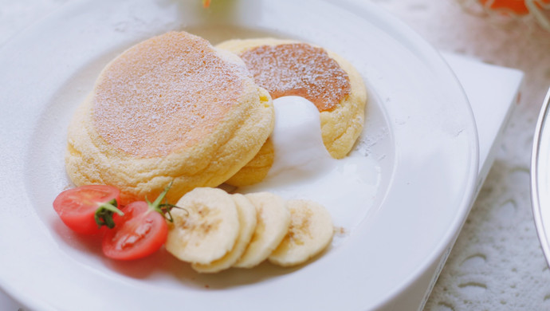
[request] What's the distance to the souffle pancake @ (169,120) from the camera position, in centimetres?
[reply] 37.7 centimetres
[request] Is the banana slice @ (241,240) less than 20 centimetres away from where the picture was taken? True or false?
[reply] false
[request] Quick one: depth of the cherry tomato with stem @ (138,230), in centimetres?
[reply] 34.6 centimetres
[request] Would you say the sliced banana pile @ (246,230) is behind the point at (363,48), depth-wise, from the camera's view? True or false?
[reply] false
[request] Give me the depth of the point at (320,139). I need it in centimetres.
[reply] 39.3 centimetres
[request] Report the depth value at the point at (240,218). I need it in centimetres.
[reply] 34.3 centimetres
